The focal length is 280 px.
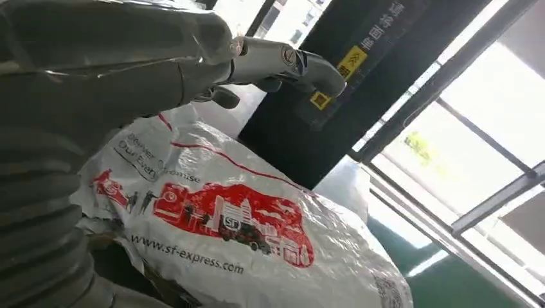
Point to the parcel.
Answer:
(244, 237)

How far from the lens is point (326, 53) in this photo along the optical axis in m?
0.39

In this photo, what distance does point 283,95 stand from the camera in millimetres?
427

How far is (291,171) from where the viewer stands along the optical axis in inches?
17.85
